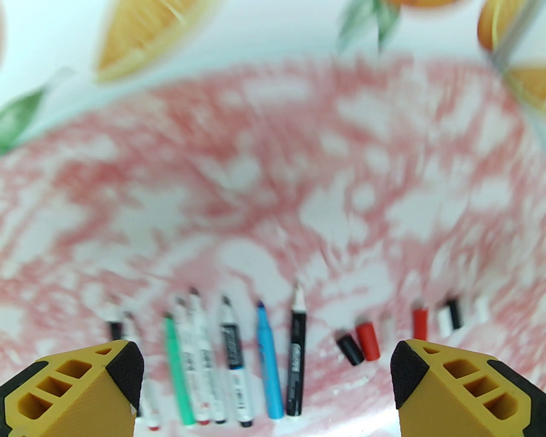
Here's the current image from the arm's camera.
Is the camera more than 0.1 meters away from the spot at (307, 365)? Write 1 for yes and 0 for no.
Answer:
1
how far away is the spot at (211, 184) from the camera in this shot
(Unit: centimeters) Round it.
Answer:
30 centimeters
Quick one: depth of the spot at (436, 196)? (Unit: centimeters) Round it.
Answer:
30 centimeters
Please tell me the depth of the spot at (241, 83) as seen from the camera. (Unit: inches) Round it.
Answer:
14 inches
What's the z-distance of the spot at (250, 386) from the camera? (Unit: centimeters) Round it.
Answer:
24 centimeters
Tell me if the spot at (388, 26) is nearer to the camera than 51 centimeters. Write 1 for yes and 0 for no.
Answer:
1
